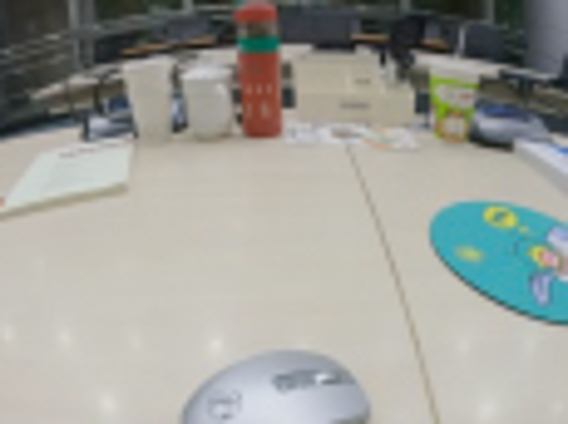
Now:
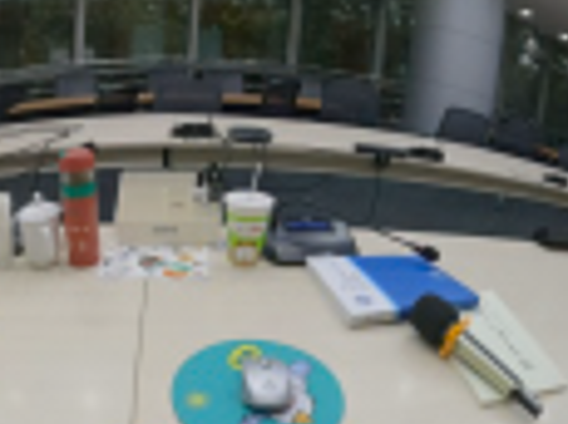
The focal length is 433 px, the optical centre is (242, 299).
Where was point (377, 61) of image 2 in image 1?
[489, 8]
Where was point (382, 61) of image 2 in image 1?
[493, 9]
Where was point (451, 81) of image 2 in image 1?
[566, 27]
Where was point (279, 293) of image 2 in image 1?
[500, 168]
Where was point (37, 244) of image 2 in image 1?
[205, 109]
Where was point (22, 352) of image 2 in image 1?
[206, 208]
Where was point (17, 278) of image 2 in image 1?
[179, 149]
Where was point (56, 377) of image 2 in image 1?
[265, 229]
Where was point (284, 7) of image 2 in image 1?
out of view
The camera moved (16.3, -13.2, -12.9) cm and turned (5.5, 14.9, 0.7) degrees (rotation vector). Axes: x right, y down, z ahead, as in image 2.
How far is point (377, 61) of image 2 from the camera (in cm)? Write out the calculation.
Same point in image 1: (489, 8)
Lens distortion: too large to triangulate
Depth ≈ 507.0 cm
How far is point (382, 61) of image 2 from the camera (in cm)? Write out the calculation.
Same point in image 1: (493, 9)
Lens distortion: too large to triangulate
Depth ≈ 508.7 cm
